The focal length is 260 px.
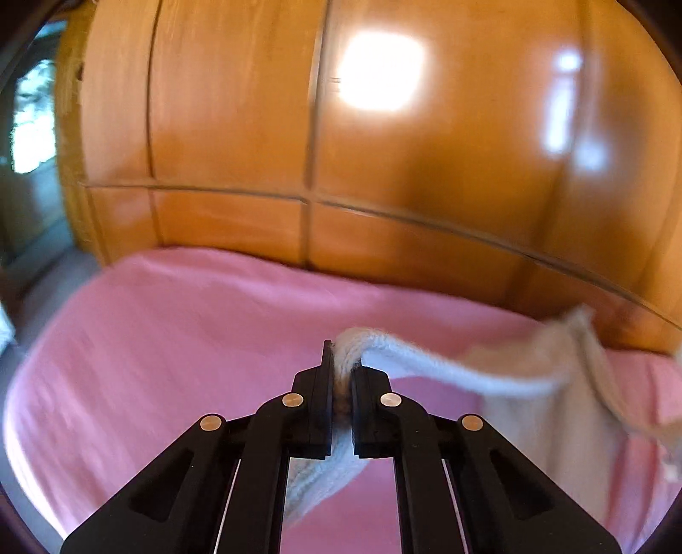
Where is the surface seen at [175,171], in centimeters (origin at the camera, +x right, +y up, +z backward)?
(-29.8, 19.9, -37.6)

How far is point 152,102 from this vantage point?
0.287 meters

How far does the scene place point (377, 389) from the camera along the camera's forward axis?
9.0 centimetres

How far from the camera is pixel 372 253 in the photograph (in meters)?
0.408

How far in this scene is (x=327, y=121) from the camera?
0.297 metres

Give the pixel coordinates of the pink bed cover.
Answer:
(179, 340)

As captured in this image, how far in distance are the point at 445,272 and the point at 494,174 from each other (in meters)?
0.174

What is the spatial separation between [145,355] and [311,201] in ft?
1.057

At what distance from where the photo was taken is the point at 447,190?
324mm

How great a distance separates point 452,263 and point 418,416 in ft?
1.165

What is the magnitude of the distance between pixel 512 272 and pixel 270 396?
395 mm

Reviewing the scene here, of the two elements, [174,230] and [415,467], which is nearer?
[415,467]

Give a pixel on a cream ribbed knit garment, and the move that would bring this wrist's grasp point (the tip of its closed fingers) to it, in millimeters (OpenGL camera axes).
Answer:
[533,409], offset (249, -131, -109)

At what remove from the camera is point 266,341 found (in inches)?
12.05

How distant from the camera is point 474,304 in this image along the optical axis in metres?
0.387

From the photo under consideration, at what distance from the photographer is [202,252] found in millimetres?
436

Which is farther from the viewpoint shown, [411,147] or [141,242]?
[141,242]

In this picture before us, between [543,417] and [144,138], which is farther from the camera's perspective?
[144,138]

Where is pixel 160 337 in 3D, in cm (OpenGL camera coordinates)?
(-23.9, -7.5, -28.3)
